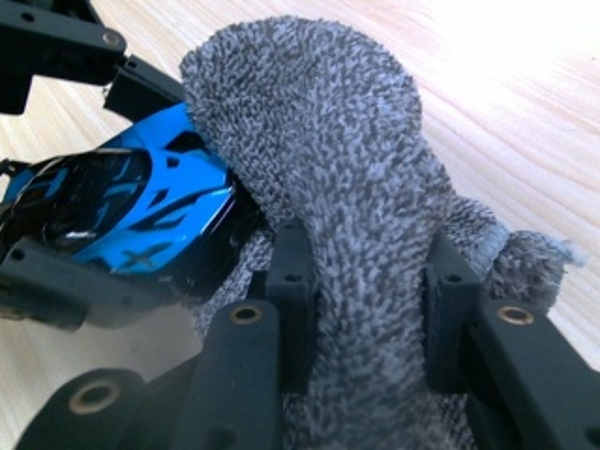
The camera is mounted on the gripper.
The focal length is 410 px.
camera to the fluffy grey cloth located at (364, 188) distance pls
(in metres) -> 0.079 m
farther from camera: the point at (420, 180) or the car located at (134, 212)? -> the car located at (134, 212)
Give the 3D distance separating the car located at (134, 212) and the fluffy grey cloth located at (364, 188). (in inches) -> 2.9 in
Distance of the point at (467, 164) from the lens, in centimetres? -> 21.7 cm
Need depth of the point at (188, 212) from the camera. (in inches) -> 4.5 in
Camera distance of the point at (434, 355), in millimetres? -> 76 mm
